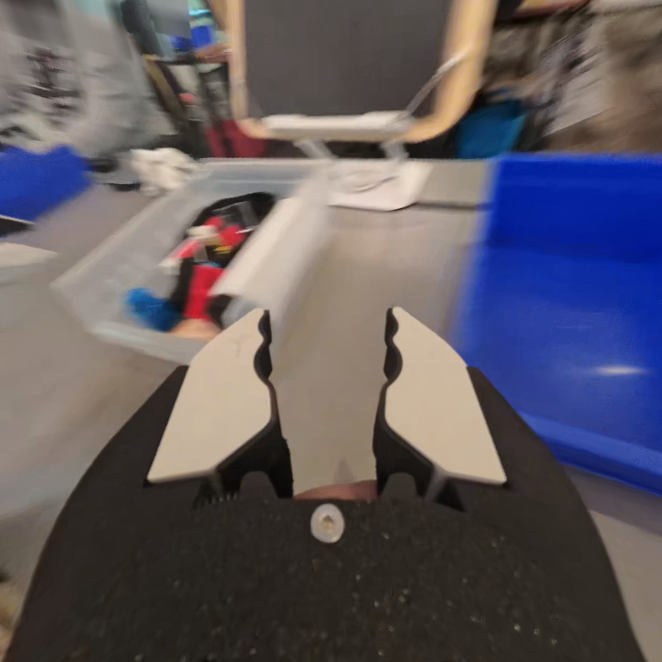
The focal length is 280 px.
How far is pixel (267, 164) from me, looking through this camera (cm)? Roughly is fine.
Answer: 40 cm.
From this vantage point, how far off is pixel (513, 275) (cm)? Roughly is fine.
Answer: 33 cm.
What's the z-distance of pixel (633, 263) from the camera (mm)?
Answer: 317 mm.
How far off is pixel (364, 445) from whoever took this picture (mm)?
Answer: 238 mm.
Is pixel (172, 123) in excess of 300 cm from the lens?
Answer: No.
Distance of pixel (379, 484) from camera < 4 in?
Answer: No.
